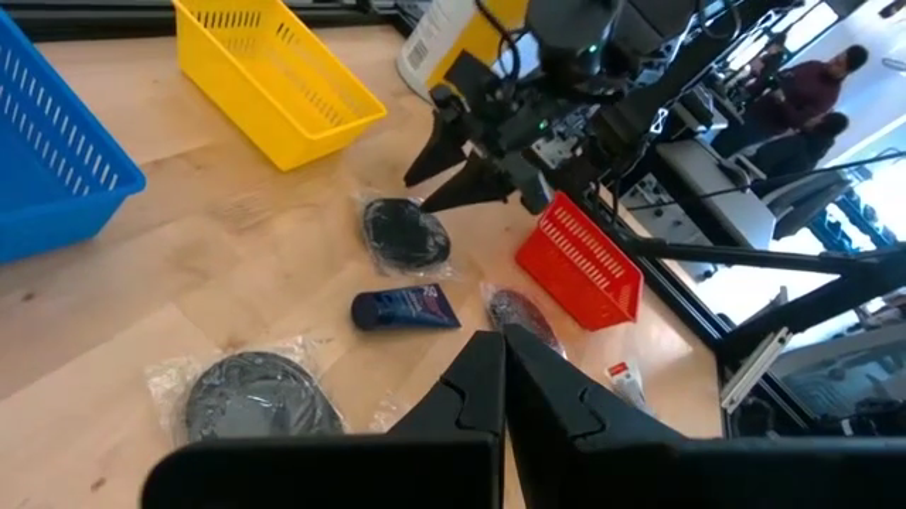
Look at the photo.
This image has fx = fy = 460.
hand lateral shift for the plastic wrap located at (244, 395) ... Left by 13.1 cm
remaining stroke from the jaw tips to the plastic wrap located at (244, 395) ... 11.9 cm
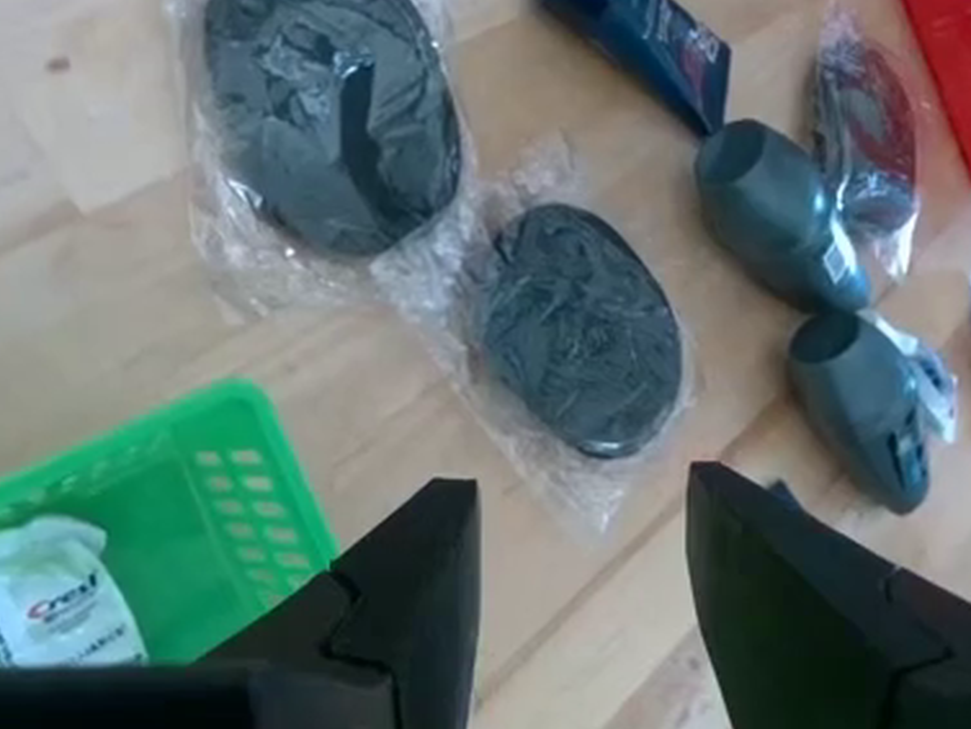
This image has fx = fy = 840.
hand lateral shift for the plastic wrap located at (307, 19) ... Left by 6.9 cm
remaining stroke from the jaw tips to the round dark grey disc located at (325, 68) ... 16.9 cm
